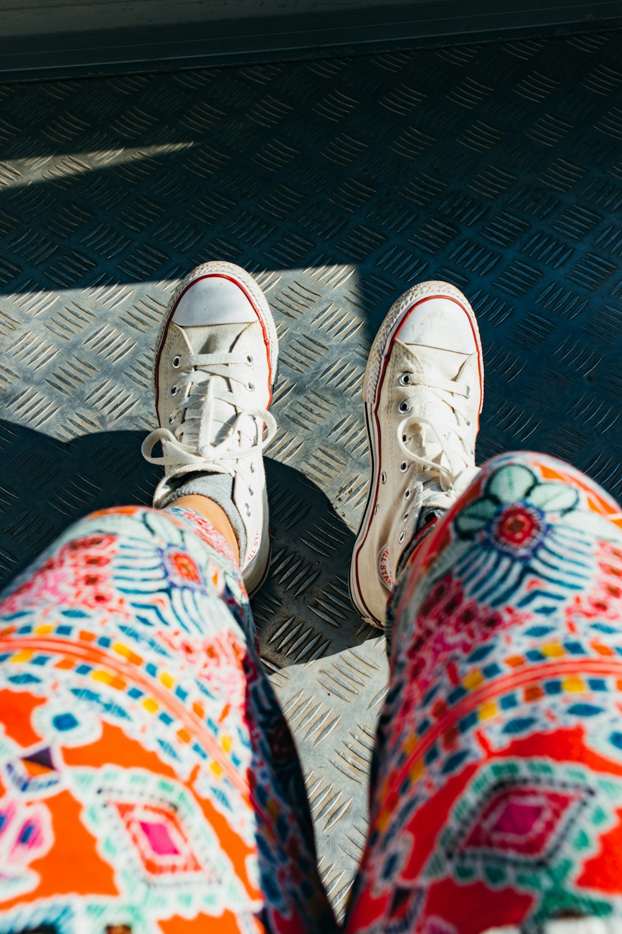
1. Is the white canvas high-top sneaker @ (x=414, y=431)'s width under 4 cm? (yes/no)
No.
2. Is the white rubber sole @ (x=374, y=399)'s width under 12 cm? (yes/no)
Yes.
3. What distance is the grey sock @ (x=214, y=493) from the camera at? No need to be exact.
Around 61 cm.
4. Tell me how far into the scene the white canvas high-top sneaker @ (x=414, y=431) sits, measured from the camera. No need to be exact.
Around 67 cm.
